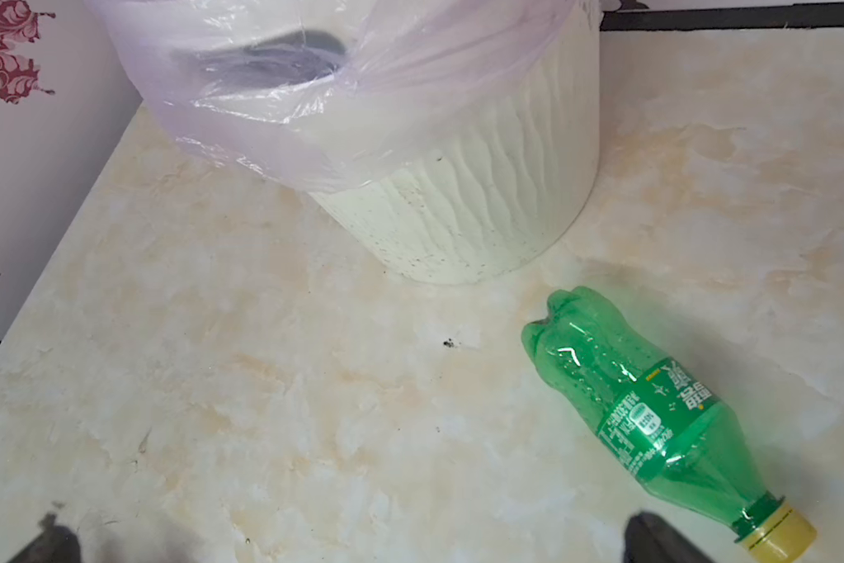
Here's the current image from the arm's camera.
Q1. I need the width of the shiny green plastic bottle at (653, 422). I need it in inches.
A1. 2.3 in

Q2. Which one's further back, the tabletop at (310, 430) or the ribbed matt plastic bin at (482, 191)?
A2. the tabletop

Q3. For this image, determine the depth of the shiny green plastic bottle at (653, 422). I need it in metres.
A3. 0.290 m

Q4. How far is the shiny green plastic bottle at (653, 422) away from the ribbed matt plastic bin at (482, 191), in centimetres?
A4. 14.6 cm

